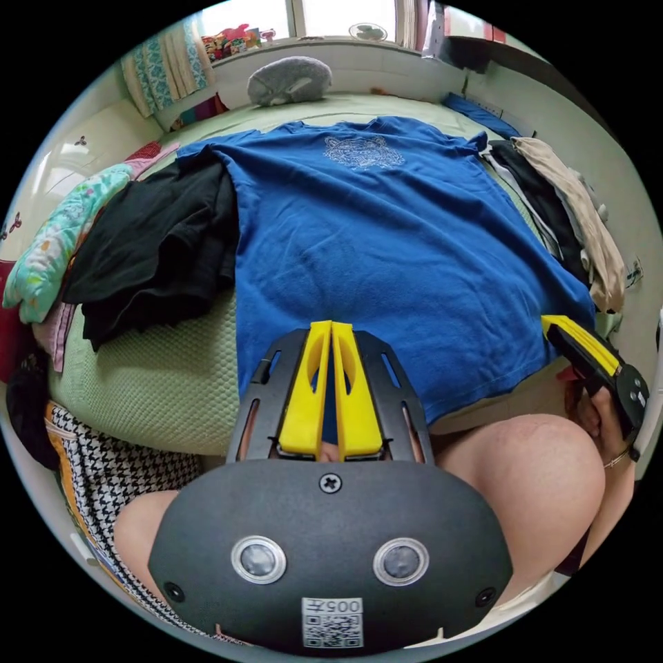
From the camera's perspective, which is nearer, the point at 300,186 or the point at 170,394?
the point at 170,394

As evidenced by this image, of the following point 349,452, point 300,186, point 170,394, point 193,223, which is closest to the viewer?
point 349,452

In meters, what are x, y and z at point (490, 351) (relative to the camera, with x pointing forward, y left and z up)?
(0.196, -0.197, -0.019)

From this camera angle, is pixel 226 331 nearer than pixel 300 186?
Yes

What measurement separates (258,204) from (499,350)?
0.403 m

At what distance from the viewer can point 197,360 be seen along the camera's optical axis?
0.207 m

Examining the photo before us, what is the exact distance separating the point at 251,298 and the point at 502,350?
326 millimetres

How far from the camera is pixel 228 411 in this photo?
0.663ft

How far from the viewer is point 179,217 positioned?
17.4 centimetres

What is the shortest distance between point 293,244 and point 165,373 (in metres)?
0.245

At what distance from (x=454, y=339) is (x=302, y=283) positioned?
0.619ft

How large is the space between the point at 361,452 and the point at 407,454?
17 mm

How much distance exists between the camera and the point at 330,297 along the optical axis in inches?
8.44

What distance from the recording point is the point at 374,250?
22.3 cm

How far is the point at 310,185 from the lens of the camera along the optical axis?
25.2cm

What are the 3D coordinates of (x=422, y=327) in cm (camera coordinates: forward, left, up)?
(20.1, -9.8, 1.1)

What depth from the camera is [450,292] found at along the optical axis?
0.205m

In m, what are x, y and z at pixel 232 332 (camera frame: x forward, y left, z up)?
(0.215, 0.122, 0.005)

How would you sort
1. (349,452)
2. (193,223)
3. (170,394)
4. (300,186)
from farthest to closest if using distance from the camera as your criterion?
(300,186) > (170,394) > (193,223) > (349,452)

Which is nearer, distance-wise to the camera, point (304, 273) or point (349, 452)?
point (349, 452)

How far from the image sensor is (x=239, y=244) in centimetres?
22.9

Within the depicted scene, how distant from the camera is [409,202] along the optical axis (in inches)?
9.60

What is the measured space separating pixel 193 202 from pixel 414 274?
0.969 ft
